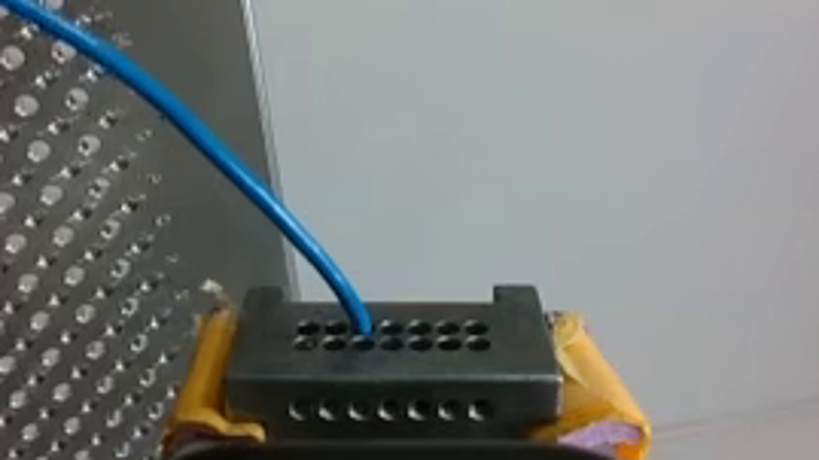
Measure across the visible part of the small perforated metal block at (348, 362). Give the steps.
Physical span ≈ 4.0 cm
Edges: (229, 362), (555, 362)
Span in the image = 555 − 229 = 326 px
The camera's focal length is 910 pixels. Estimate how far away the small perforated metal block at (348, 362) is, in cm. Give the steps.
Distance from the camera = focal length × physical span ÷ span in the image = 910 × 4.0 ÷ 326 = 11.2 cm
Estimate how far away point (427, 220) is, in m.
1.105
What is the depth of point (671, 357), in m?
1.326
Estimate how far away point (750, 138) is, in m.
1.183
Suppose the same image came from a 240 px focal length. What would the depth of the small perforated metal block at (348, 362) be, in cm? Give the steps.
Distance from the camera = focal length × physical span ÷ span in the image = 240 × 4.0 ÷ 326 = 2.9 cm
